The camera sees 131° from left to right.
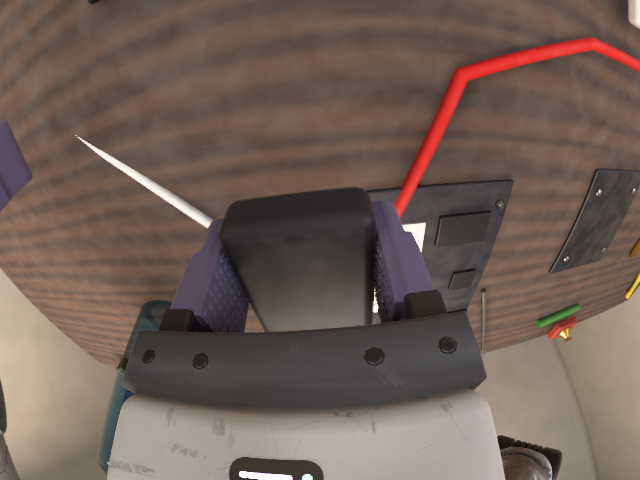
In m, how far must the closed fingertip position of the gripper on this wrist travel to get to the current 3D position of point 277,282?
0.027

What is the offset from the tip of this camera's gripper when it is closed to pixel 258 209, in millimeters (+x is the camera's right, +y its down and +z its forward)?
(-16, -12, -28)

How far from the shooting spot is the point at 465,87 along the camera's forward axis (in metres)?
0.265

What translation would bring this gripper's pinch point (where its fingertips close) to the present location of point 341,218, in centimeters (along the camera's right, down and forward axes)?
(1.4, -0.8, -3.7)

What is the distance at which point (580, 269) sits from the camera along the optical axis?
507 millimetres

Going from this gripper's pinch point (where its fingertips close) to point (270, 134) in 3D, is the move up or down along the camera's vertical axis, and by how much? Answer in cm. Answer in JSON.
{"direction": "up", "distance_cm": 12.5}

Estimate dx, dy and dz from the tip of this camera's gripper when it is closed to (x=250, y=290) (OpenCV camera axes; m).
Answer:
(-0.023, 0.021, -0.015)

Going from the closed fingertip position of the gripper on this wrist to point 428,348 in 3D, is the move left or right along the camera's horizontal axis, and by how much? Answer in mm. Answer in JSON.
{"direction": "right", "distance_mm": 32}

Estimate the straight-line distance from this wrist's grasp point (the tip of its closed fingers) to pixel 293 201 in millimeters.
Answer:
31

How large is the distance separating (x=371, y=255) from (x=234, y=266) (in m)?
0.054

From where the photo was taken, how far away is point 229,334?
0.068 m

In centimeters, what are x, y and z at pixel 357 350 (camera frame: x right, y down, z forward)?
(0.9, 2.6, 6.1)

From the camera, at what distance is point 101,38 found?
19.9 centimetres

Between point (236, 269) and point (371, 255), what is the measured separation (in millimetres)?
54

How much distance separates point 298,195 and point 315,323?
0.065m

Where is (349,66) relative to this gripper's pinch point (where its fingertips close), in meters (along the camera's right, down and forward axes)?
(0.038, -0.186, 0.126)

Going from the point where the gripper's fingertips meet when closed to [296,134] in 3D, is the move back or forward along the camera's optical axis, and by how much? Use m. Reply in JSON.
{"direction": "forward", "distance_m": 0.180}

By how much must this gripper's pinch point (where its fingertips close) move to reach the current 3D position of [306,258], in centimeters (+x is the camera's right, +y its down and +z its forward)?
(0.2, 0.7, -2.8)

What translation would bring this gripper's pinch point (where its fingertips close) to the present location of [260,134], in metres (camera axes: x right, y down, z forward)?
(-0.064, -0.125, 0.179)

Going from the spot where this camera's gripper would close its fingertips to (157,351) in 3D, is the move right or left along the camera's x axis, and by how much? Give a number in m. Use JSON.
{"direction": "left", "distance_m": 0.039}
